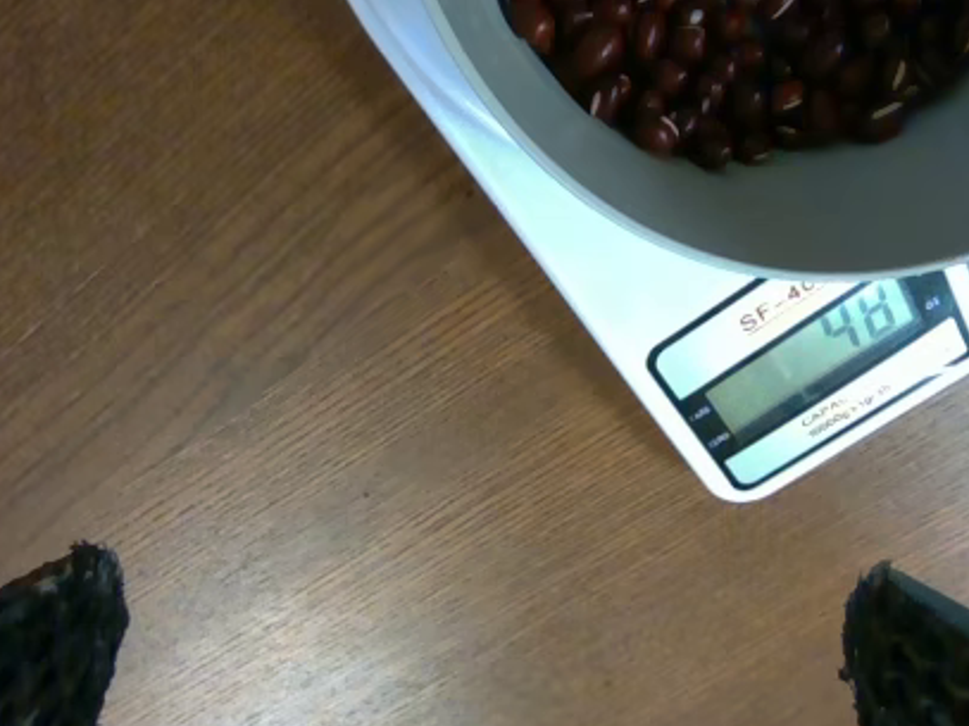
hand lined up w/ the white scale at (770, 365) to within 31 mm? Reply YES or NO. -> NO
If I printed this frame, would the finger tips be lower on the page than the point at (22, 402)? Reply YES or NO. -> YES
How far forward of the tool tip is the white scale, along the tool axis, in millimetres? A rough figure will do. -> About 91 mm
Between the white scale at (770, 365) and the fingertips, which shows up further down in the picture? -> The fingertips
